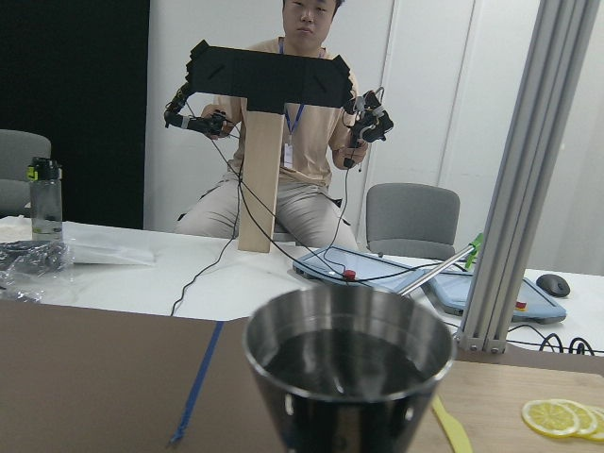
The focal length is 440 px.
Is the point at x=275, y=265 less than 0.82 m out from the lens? no
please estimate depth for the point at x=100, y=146 Somewhere near 2.33 m.
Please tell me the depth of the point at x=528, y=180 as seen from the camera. The depth is 0.59 m.
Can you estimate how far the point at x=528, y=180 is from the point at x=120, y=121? About 2.18 m.
